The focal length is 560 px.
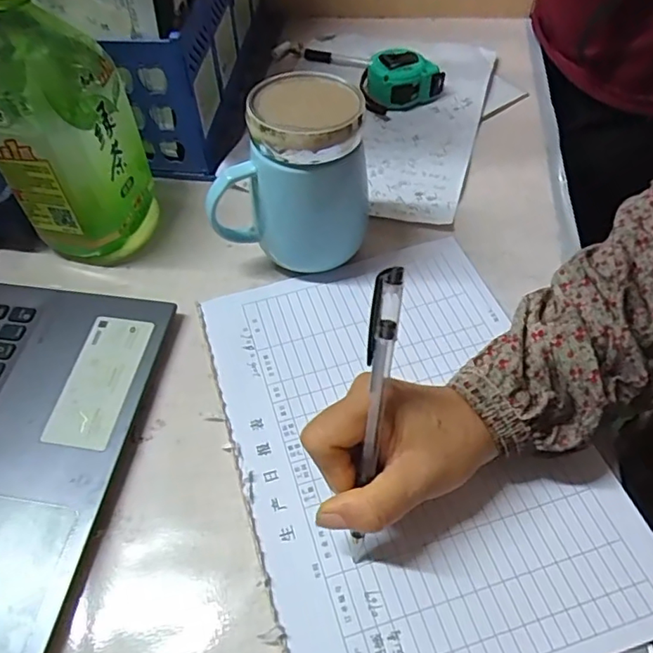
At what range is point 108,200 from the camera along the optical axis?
41.4 centimetres

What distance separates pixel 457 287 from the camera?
423 millimetres

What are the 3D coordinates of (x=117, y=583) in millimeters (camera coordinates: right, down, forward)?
(-115, 141, 301)

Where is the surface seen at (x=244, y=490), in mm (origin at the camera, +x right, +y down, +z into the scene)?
(-49, 98, 331)

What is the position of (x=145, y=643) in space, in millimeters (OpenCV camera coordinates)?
(-94, 165, 287)

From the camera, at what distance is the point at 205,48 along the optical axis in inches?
18.30

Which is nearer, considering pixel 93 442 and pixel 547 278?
pixel 93 442

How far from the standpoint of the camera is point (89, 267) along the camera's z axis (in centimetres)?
44.3

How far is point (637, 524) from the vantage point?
31.9 centimetres

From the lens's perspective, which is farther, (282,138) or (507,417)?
(282,138)

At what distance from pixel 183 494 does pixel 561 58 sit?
1.882 feet

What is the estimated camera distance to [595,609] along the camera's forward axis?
0.295m

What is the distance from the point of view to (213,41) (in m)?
0.484

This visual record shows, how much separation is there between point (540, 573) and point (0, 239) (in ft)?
1.511

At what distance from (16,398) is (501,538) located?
31.1cm

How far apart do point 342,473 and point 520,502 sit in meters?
0.116

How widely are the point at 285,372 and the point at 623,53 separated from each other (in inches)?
17.05

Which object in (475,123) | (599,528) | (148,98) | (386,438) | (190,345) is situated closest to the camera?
(386,438)

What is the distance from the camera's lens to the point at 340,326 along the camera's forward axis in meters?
0.405

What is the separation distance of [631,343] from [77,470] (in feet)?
1.058

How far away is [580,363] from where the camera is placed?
0.304 meters

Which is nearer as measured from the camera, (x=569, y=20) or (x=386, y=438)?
(x=386, y=438)

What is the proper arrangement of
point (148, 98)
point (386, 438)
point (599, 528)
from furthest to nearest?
point (148, 98) → point (599, 528) → point (386, 438)
